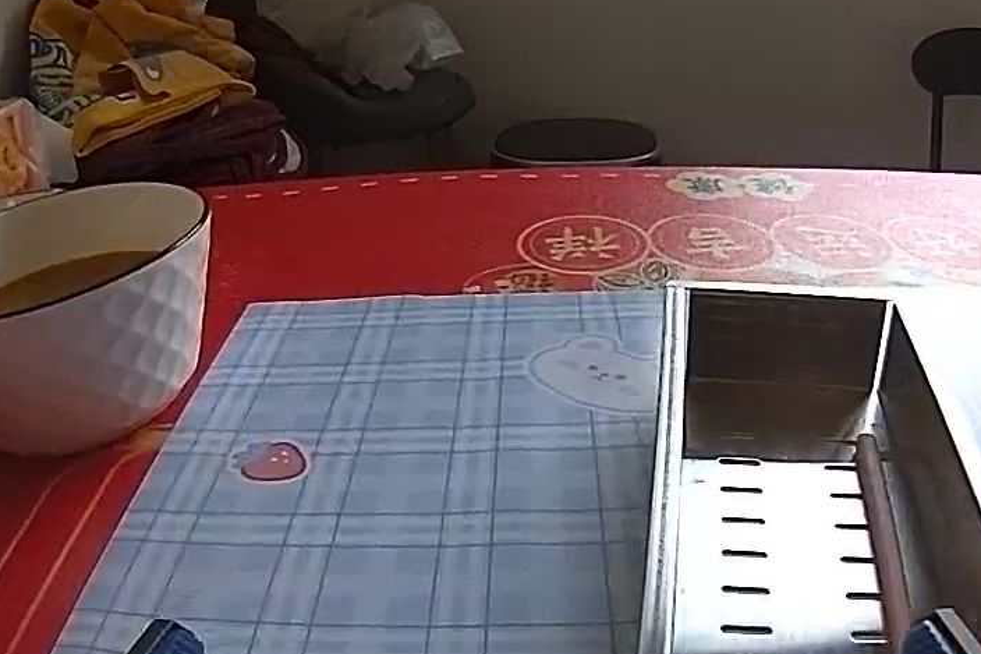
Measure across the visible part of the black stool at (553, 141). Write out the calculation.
True size ~ 22.5 cm
Edges: (492, 143), (656, 140)
Apparent size = sqrt((656 - 492)**2 + (143 - 140)**2) = 164 px
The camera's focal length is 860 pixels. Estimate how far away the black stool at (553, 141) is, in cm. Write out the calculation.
Distance = focal length * true size / apparent size = 860 * 22.5 / 164 = 118.0 cm
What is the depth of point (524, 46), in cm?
120.3
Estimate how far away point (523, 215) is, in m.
0.515
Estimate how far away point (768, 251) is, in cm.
45.7
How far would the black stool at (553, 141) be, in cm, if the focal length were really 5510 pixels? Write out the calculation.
Distance = focal length * true size / apparent size = 5510 * 22.5 / 164 = 755.9 cm
